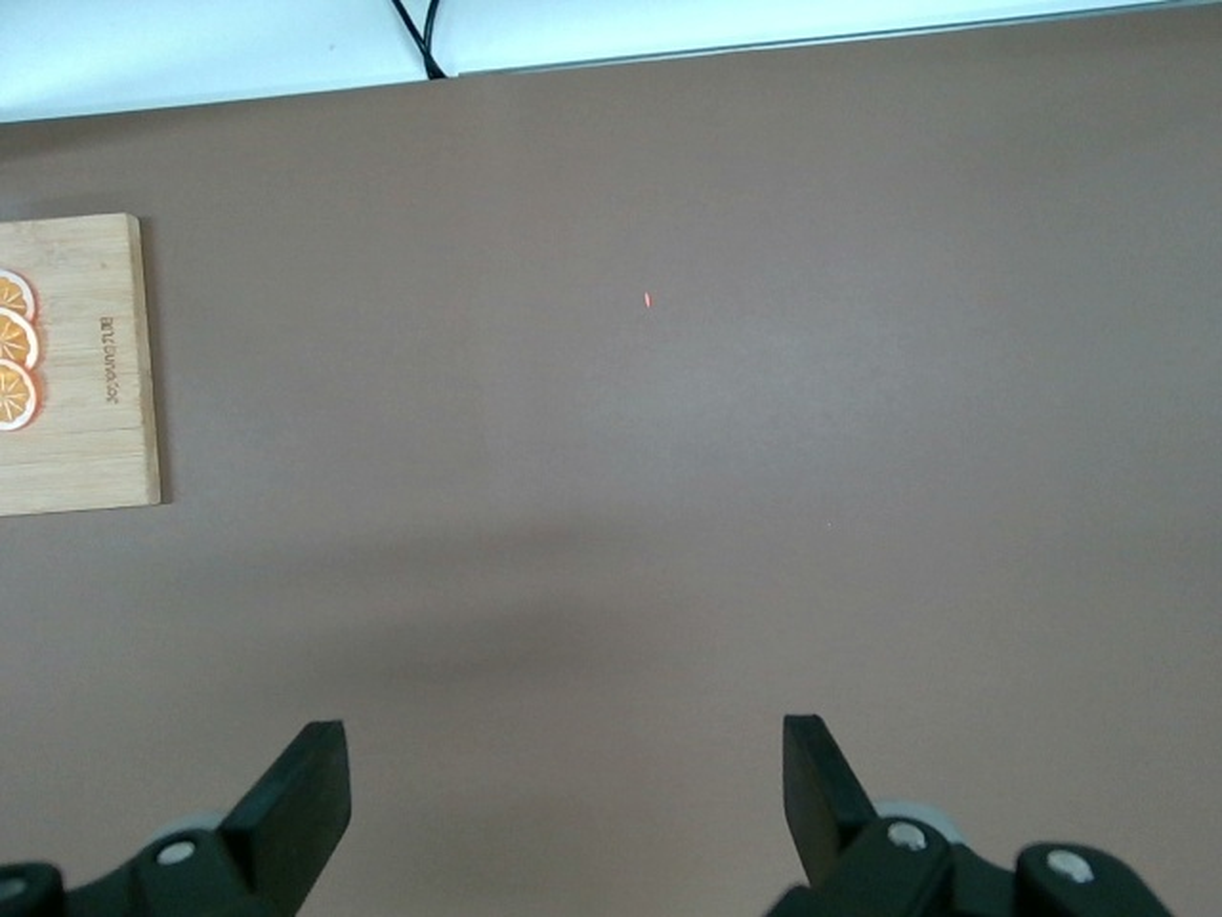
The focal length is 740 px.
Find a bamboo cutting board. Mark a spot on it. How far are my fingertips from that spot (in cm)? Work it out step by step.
Where the fingertips would meet: pixel (567, 730), depth ≈ 16.4 cm
Bamboo cutting board: pixel (79, 434), depth ≈ 59.8 cm
Ahead = object depth - fingertip depth = 59.8 - 16.4 = 43.4 cm
Right of the fingertips ≈ -42.8 cm
Down from the fingertips ≈ -8.2 cm
Total distance = sqrt(ahead^2 + right^2 + down^2) = sqrt(43.4^2 + (-42.8)^2 + (-8.2)^2) = 61.5 cm
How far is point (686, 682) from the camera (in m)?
0.60
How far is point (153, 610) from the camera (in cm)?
61.8
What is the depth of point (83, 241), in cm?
59.4
